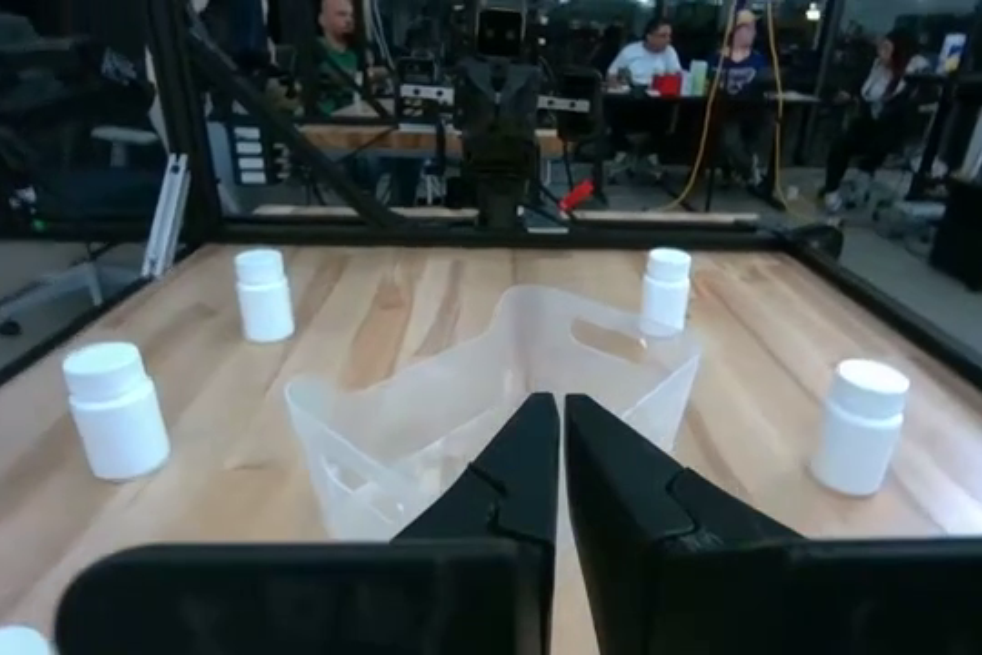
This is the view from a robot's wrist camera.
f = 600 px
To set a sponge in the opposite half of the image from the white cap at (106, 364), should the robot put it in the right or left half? Right.
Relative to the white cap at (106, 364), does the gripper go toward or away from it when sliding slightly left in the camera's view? Toward.
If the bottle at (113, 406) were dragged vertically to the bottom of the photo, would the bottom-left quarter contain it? Yes.
